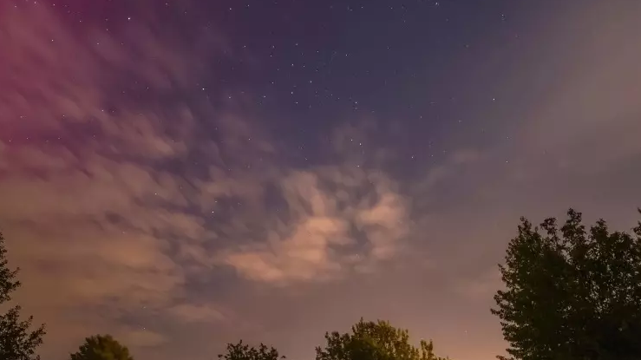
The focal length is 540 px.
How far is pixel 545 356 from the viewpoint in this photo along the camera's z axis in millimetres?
28374

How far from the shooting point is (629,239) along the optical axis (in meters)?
28.1

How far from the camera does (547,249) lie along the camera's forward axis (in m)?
29.9

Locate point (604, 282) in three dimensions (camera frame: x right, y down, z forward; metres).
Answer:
(14.18, 5.12, 27.12)

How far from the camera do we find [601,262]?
27.9 metres

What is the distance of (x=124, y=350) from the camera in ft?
226

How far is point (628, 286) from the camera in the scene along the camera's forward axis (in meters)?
26.3

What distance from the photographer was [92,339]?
67004mm

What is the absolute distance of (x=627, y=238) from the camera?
2818 cm

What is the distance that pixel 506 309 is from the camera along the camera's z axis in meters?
34.0
